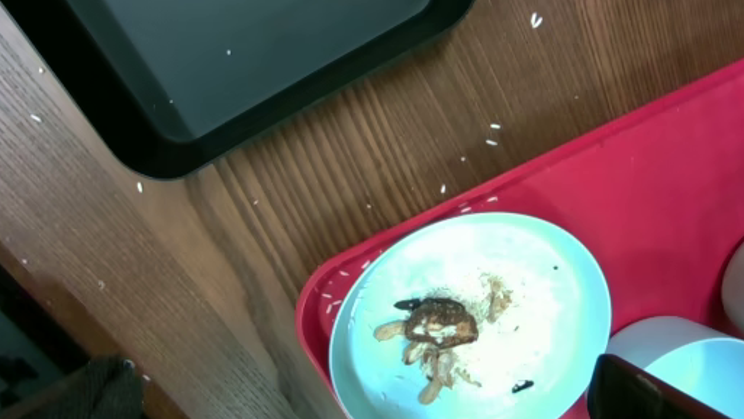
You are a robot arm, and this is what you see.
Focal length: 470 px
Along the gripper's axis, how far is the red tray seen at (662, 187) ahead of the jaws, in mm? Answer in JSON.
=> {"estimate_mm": 209}
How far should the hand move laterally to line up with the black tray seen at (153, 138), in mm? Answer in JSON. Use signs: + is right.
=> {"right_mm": -112}
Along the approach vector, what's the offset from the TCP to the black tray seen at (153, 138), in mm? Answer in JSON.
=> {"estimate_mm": 168}
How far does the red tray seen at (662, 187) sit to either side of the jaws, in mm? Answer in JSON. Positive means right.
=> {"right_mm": 192}
